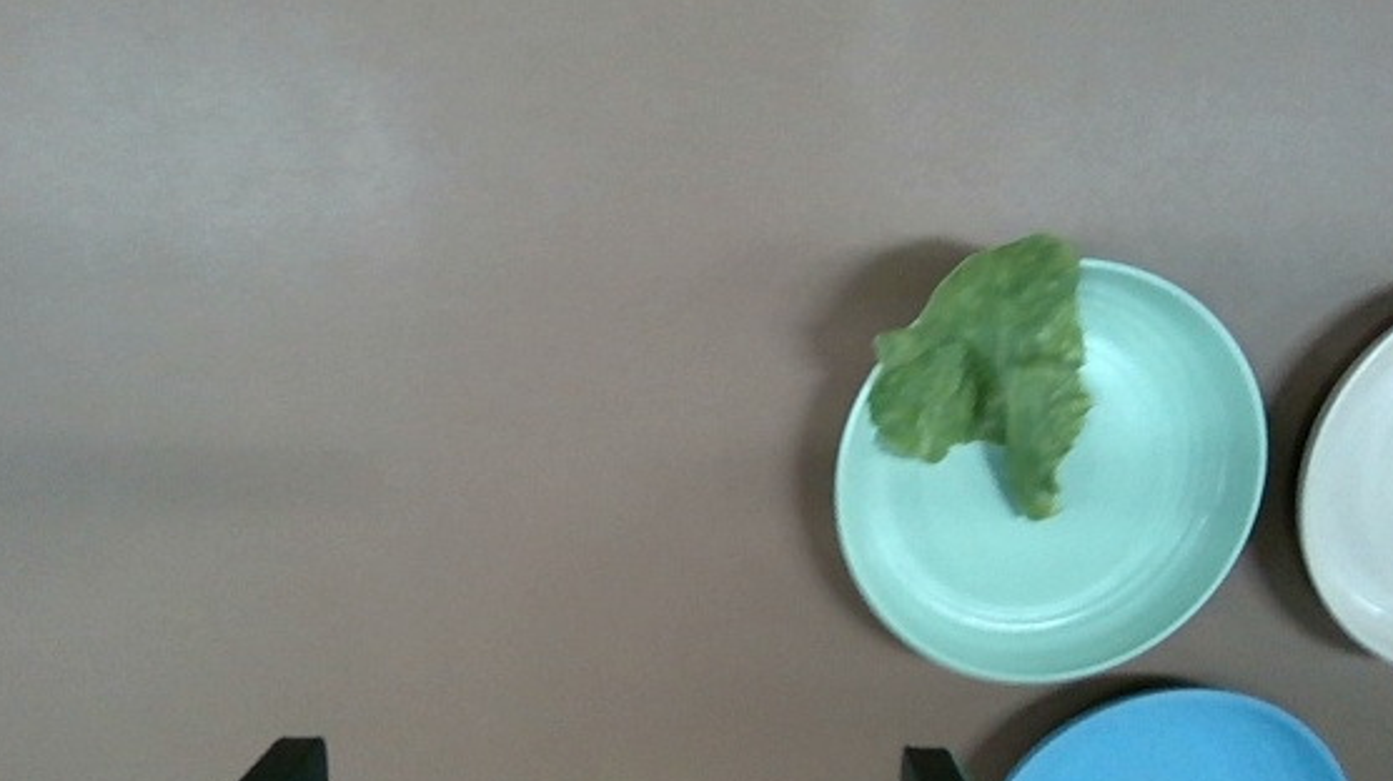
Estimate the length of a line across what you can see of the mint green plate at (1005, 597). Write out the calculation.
Physical span ≈ 19.8 cm
Opposite edges: (860, 591), (1254, 382)
Span in the image = sqrt((1254 - 860)^2 + (591 - 382)^2) = 446 px
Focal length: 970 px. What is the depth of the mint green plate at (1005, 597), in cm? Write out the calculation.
Depth = focal length * physical span / span in the image = 970 * 19.8 / 446 = 43.1 cm
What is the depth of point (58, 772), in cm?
47.2
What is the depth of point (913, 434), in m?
0.434
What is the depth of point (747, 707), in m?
0.481
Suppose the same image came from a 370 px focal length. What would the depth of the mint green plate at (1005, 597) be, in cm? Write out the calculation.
Depth = focal length * physical span / span in the image = 370 * 19.8 / 446 = 16.4 cm
